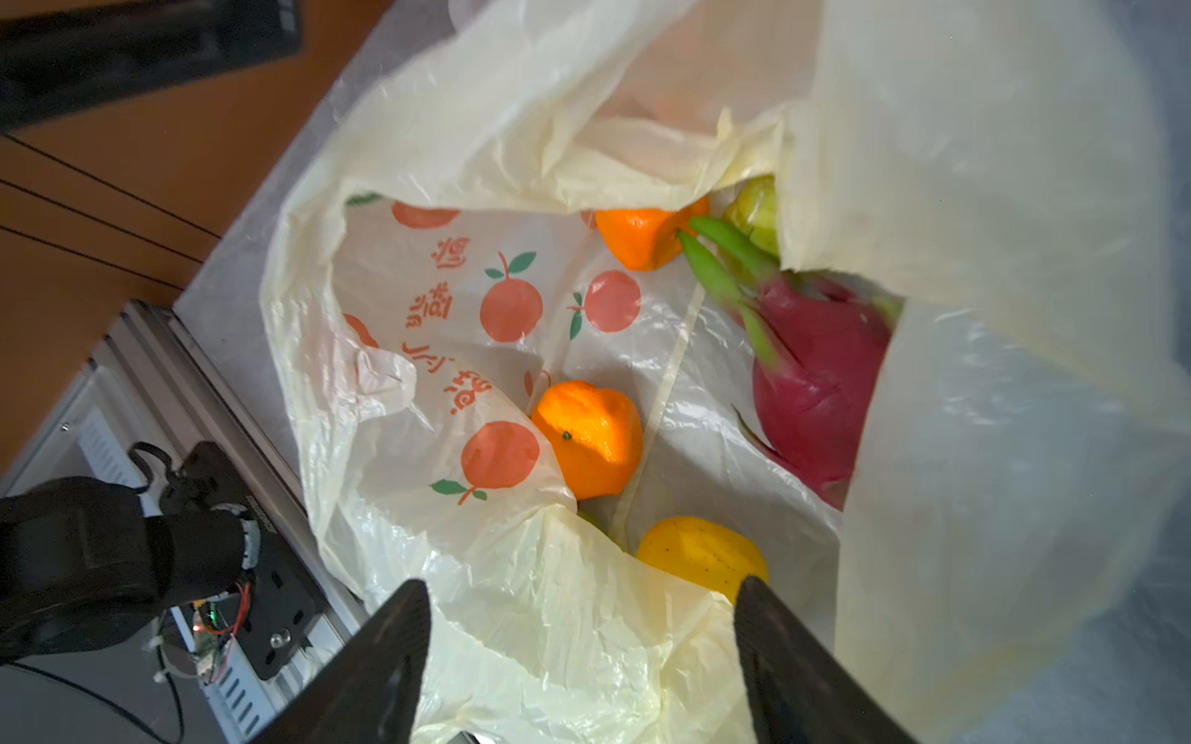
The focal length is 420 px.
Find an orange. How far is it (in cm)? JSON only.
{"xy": [589, 422], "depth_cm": 24.7}
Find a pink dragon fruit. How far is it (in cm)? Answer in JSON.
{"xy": [816, 332], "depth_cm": 19.8}
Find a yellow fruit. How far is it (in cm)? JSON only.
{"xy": [692, 549], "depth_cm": 20.8}
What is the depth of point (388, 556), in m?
0.19
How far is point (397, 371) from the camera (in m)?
0.21
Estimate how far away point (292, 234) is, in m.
0.16
